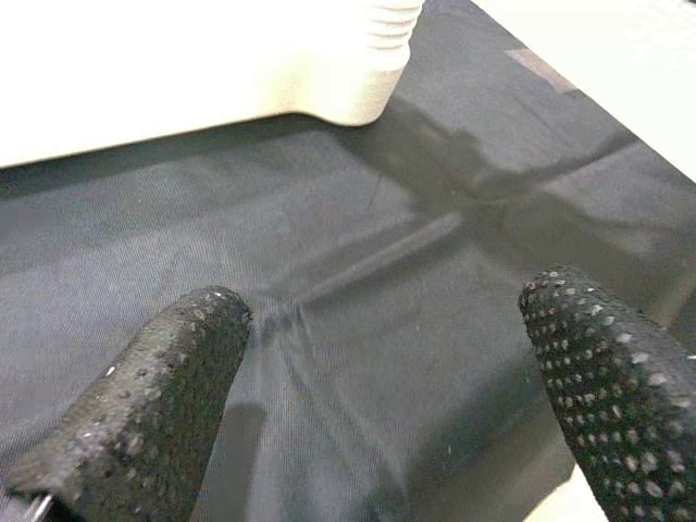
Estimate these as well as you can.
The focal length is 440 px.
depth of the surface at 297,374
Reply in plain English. The surface at 297,374 is at a depth of 14.8 cm.
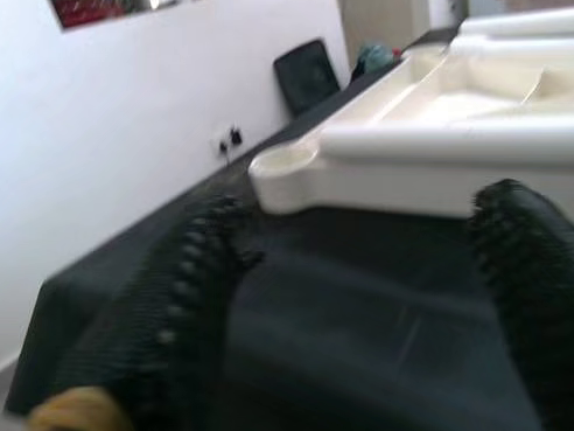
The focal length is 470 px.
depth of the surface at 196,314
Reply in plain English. The surface at 196,314 is at a depth of 7.3 cm.
